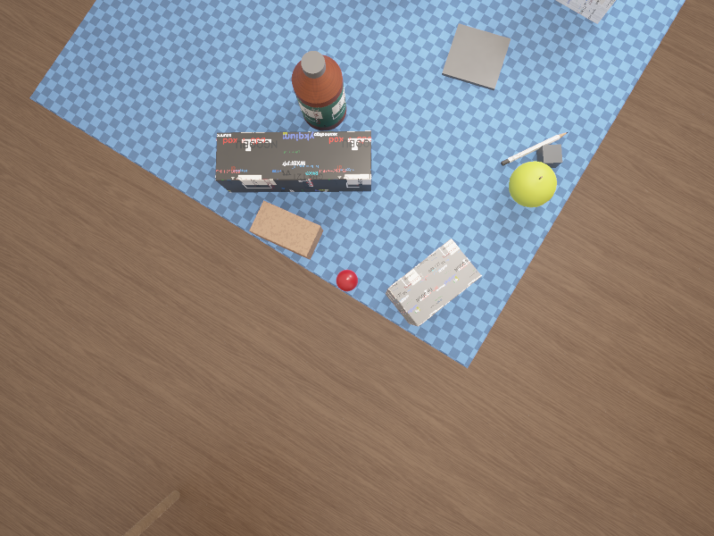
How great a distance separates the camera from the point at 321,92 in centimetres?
64.5

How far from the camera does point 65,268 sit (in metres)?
1.570

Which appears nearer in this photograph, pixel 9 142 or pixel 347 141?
pixel 347 141

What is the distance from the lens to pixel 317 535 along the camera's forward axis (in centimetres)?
146.6

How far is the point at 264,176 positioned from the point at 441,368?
1.003 m

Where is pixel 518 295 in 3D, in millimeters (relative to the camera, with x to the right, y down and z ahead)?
(498, 84, 1510)

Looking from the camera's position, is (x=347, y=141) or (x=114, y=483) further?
(x=114, y=483)

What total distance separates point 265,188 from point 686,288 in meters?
1.384

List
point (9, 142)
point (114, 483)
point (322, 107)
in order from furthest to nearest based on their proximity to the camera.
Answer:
point (9, 142) > point (114, 483) > point (322, 107)

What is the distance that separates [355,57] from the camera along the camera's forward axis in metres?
0.764

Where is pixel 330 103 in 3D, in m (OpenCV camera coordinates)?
(-0.036, -0.224, 0.667)

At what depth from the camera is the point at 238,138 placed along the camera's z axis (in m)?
0.686

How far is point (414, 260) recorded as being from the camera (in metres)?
0.731

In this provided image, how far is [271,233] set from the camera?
700mm

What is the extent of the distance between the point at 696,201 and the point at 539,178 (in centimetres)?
116.8

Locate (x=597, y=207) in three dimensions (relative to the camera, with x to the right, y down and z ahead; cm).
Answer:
(74.8, -18.7, 152.7)

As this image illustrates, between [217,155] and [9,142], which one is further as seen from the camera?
[9,142]

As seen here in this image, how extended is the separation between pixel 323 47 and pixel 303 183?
0.236 metres

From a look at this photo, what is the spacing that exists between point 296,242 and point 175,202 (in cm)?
102.6

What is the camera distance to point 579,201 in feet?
5.021

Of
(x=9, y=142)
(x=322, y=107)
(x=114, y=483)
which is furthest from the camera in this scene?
(x=9, y=142)

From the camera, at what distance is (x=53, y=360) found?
1.543 m

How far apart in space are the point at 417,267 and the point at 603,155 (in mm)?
1247
